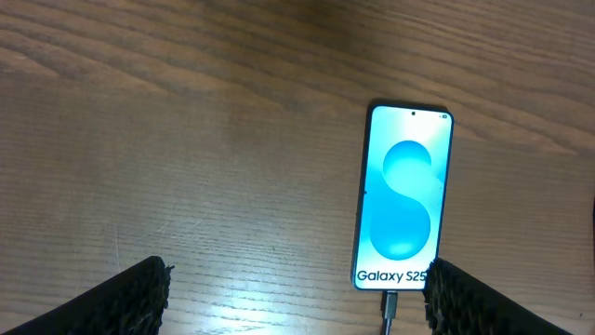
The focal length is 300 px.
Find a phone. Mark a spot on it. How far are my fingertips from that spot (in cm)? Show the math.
Where the fingertips would meet: at (296, 275), depth ≈ 9.5 cm
Phone: at (410, 127), depth ≈ 25.1 cm
Forward = object depth - fingertip depth = 25.1 - 9.5 = 15.6 cm
Right of the fingertips ≈ 9.3 cm
Down from the fingertips ≈ -6.8 cm
Distance = √(forward² + right² + down²) = √(15.6² + 9.3² + (-6.8)²) = 19.4 cm
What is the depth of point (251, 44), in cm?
23.4
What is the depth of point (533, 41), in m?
0.27
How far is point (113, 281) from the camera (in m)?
0.07
